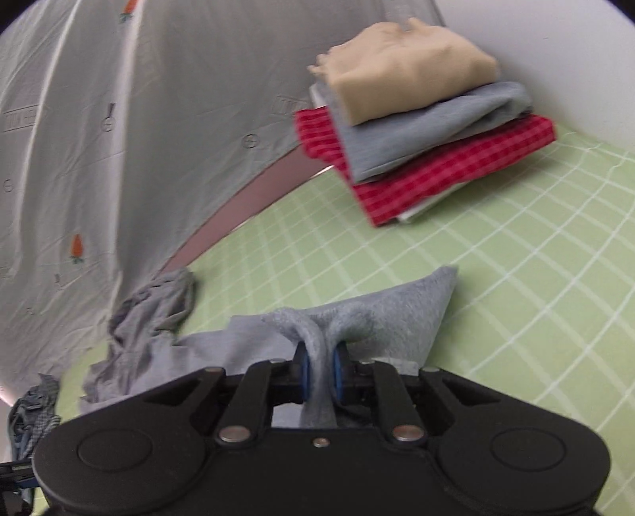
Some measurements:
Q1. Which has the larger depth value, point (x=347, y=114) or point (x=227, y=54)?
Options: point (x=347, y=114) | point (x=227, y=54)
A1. point (x=227, y=54)

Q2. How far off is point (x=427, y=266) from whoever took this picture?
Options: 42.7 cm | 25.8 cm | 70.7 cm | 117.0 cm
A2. 25.8 cm

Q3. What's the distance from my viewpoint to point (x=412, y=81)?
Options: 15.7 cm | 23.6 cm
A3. 23.6 cm

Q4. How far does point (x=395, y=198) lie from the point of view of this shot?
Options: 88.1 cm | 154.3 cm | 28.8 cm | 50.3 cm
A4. 28.8 cm

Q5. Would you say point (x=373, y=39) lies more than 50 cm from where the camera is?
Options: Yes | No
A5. No

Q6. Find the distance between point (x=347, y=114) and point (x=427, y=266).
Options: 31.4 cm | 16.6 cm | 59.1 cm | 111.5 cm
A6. 16.6 cm

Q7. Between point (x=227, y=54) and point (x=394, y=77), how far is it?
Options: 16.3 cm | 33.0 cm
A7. 33.0 cm

